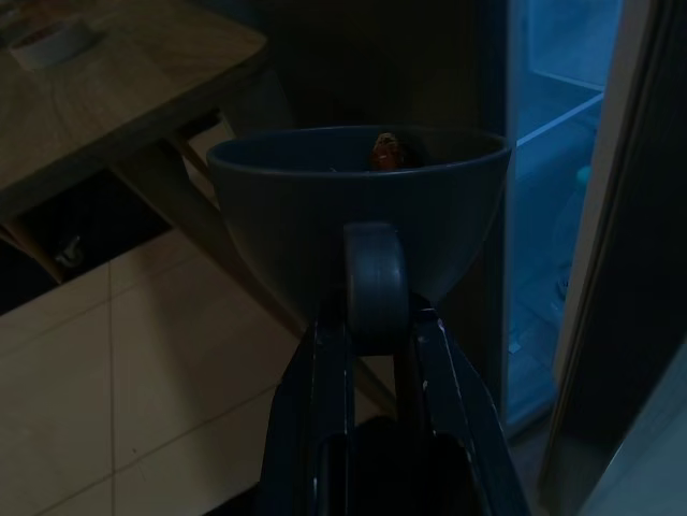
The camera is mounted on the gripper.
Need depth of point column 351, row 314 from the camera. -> I'd say 3.4 inches.
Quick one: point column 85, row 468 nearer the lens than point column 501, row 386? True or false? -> False
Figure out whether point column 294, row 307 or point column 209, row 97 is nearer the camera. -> Looks like point column 294, row 307.
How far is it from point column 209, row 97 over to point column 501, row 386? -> I'd say 20.9 inches.
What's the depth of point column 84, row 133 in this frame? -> 13.3 inches or so.
